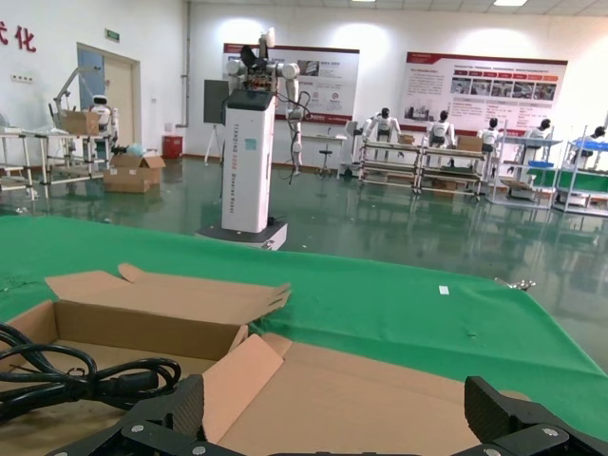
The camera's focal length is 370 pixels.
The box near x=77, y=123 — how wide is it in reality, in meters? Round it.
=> 0.29 m
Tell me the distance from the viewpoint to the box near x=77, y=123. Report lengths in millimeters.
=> 4576 mm
